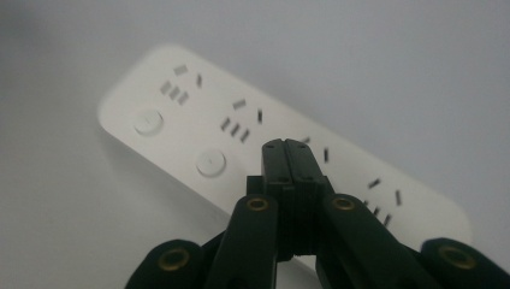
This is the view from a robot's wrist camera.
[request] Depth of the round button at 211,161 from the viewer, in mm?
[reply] approx. 136 mm
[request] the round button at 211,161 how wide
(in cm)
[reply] approx. 1.5 cm
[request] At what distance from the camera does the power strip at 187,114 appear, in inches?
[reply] approx. 5.7 in
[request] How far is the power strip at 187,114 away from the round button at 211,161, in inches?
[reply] approx. 1.2 in
